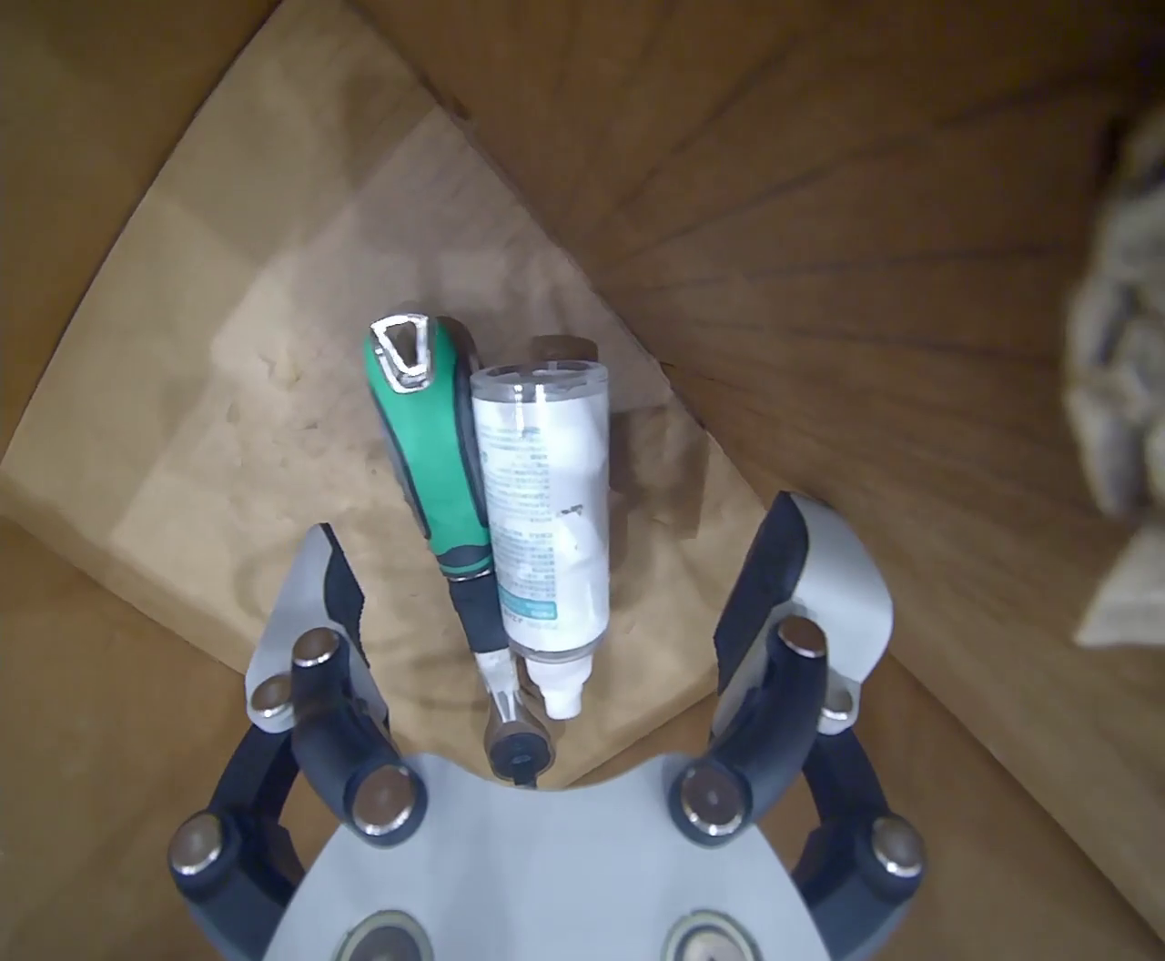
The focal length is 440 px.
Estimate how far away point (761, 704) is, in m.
0.068
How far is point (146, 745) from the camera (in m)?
0.142
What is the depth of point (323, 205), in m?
0.124
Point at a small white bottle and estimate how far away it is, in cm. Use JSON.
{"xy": [540, 419], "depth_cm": 11.7}
